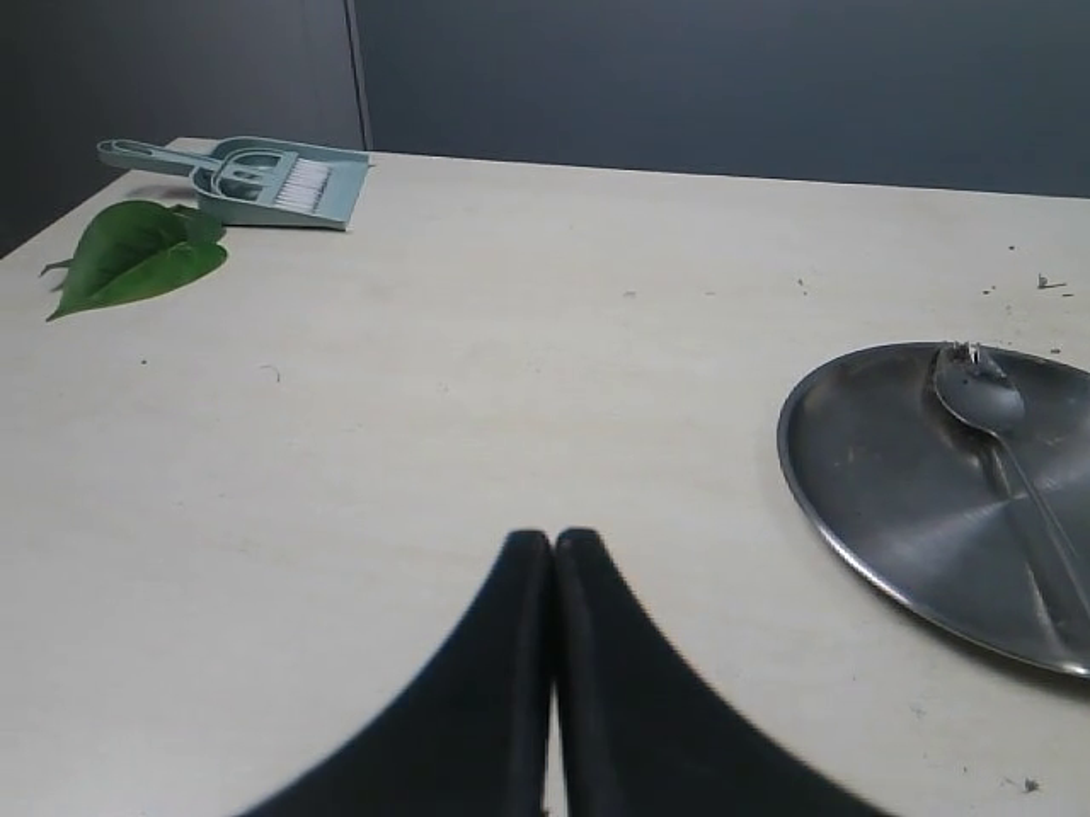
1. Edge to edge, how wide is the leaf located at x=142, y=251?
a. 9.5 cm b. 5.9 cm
a
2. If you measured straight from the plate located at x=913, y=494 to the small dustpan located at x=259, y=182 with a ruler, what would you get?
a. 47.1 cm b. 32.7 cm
a
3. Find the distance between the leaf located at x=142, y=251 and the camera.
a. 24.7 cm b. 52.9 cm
b
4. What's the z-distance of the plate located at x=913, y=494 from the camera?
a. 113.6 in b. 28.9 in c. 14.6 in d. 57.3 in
c
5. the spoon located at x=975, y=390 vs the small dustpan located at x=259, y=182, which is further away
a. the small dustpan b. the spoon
a
